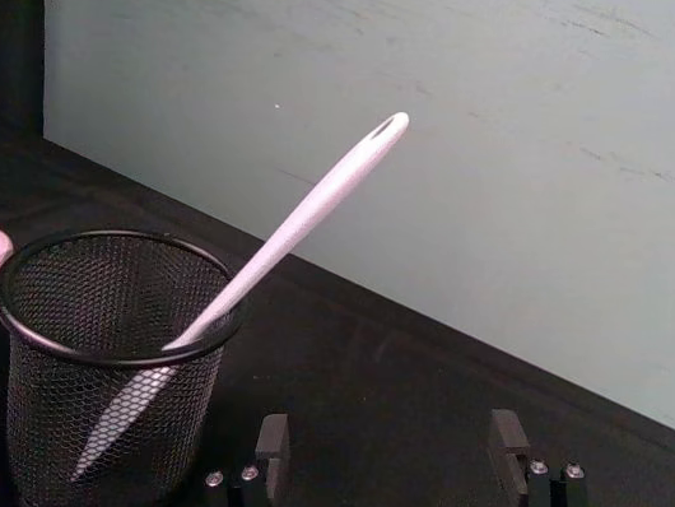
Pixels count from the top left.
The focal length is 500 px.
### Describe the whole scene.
A round mesh container stands on a dark surface with a long, pale utensil leaning out of it. Behind it is a plain grey wall with some scuff marks. The gripper's two dark fingers show at the bottom, and part of a pinkish object shows at the left edge.

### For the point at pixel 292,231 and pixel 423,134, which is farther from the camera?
Pixel 423,134, I'd say.

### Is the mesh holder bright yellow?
No, the mesh holder is black.

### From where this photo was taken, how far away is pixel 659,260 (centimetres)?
63.4 cm or so.

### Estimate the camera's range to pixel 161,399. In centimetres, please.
The camera is 19.0 cm from pixel 161,399.

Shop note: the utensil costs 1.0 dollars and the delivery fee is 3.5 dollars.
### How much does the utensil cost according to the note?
The utensil costs 1.0 dollars.

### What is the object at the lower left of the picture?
It is a wire mesh cup, like a pen holder.

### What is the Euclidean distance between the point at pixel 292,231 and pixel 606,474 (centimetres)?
It comes to 28.9 cm.

